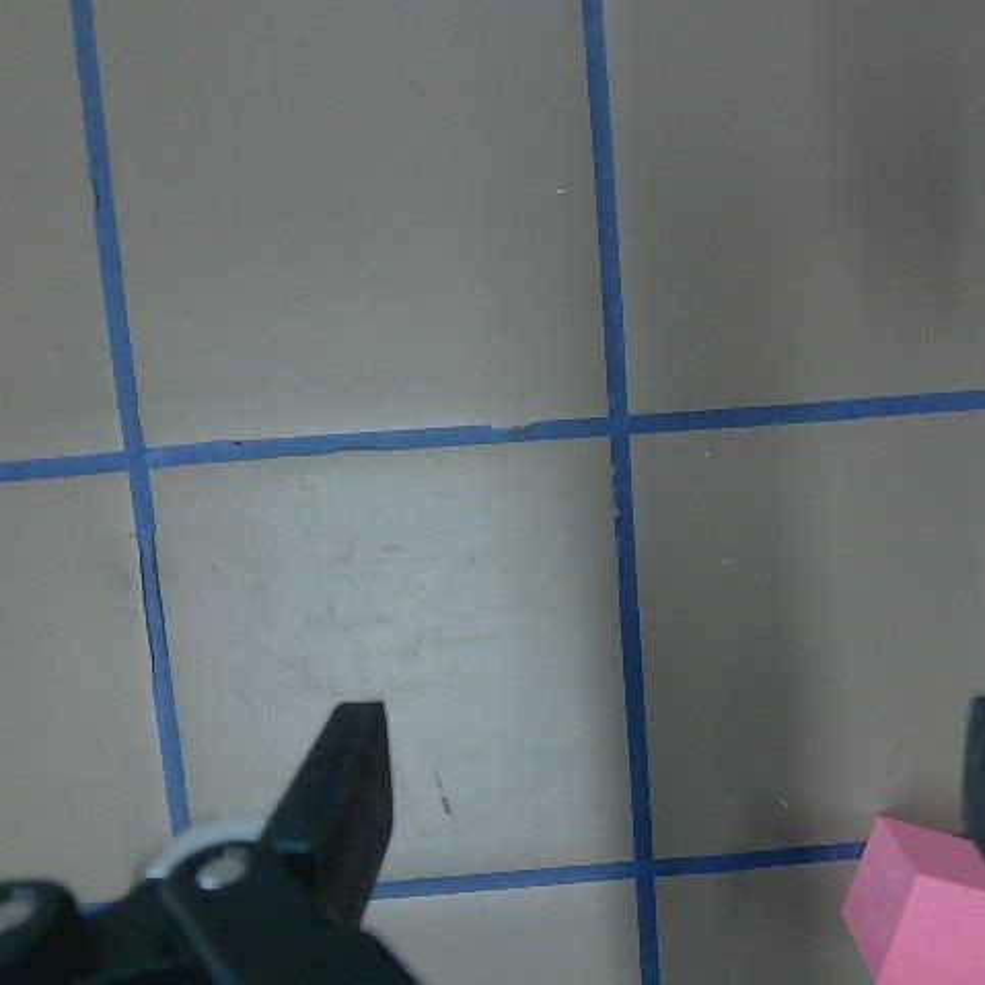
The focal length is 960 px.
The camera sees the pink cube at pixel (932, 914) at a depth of 17.8 inches.
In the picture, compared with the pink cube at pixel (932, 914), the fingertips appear higher.
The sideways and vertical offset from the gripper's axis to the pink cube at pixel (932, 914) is 5.4 inches to the right and 8.6 inches down.
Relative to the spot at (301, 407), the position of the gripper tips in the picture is lower.
